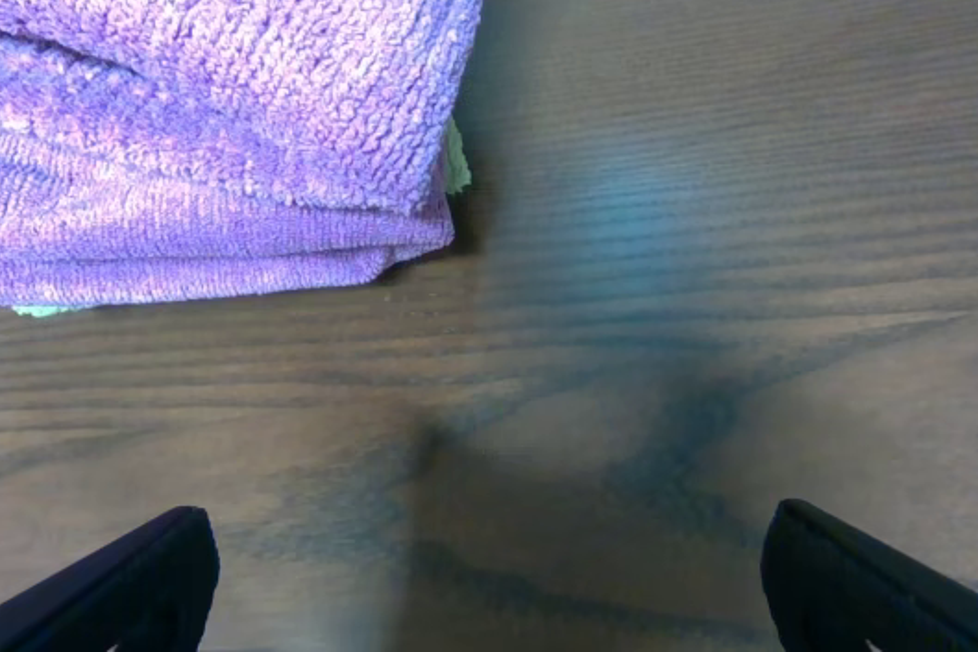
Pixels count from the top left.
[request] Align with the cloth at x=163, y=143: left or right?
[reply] Pretty sure it's left.
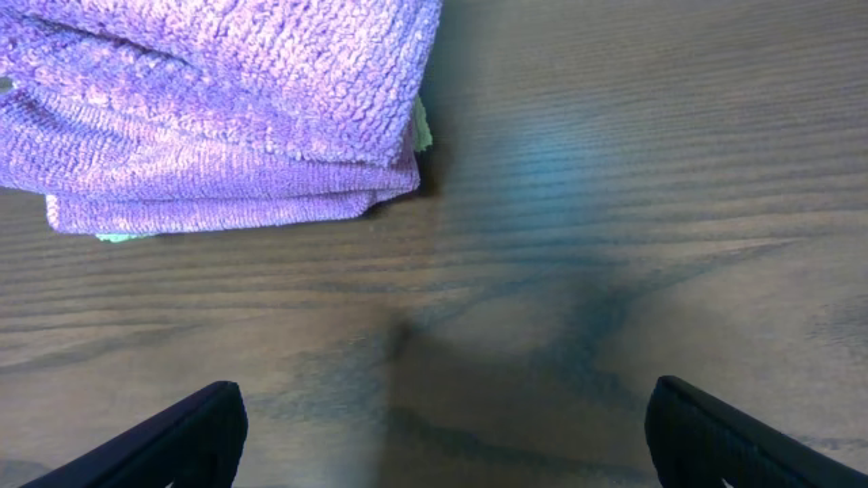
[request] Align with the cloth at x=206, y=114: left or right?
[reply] Pretty sure it's left.
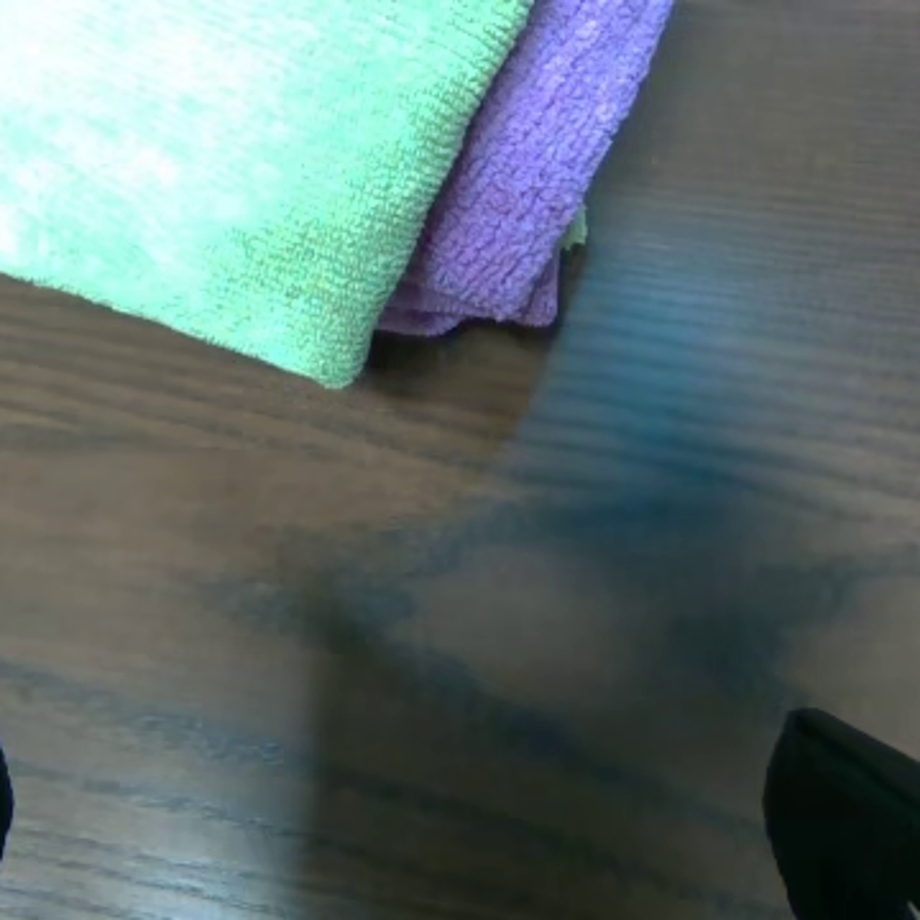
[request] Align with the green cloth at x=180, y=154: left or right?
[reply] Pretty sure it's left.
